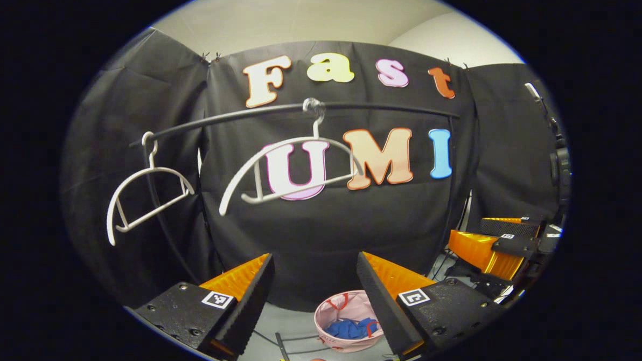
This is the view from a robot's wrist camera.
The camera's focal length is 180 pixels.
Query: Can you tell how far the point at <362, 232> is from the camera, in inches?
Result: 29.1
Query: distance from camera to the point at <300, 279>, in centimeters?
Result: 75.2
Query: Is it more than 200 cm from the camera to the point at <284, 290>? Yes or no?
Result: No.
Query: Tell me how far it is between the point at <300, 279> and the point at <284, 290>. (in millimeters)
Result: 147
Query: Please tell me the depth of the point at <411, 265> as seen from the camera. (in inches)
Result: 29.1
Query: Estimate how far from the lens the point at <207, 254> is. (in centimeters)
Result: 65.6
